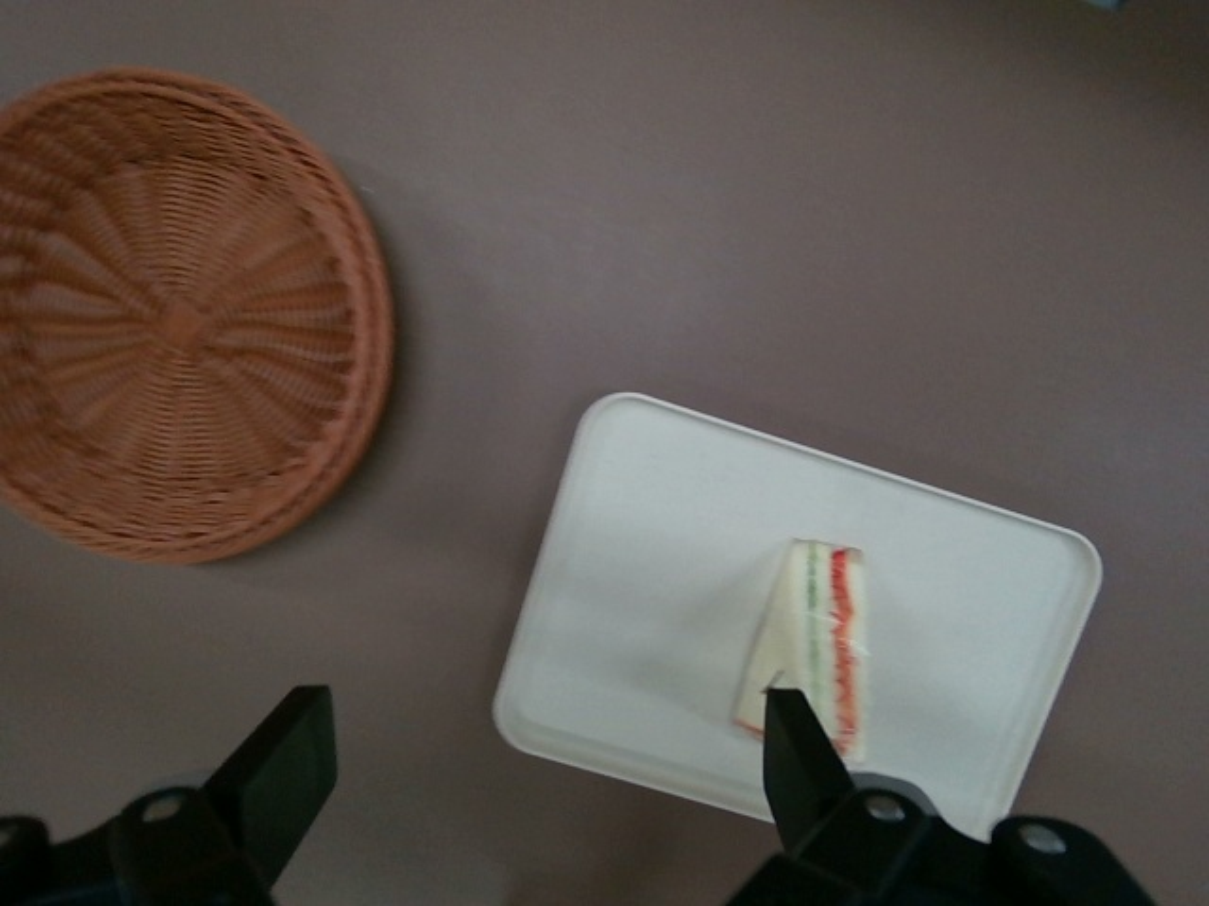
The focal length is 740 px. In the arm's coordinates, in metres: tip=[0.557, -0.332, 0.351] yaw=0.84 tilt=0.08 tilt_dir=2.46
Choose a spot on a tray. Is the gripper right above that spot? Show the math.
Tray: pixel (643, 569)
Where the gripper would land: (591, 493)
Offset right in the image ≈ 0.035 m
Offset up in the image ≈ -0.053 m
Image right, in the arm's axes = (cos(yaw), sin(yaw)) = (cos(0.84), sin(0.84)) = (0.667, 0.745)
Image up, in the arm's axes = (-sin(yaw), cos(yaw)) = (-0.745, 0.667)
Move = offset right × image right + offset up × image up = 0.035 × (0.667, 0.745) + (-0.053) × (-0.745, 0.667) = (0.063, -0.009) m
New position = tip + move = (0.557, -0.332) + (0.063, -0.009) = (0.620, -0.341) m
Length of the move = √(0.063² + (-0.009)²) = 0.064 m
Lined up (within 0.02 m)? 0.064 ≥ 0.02, so no
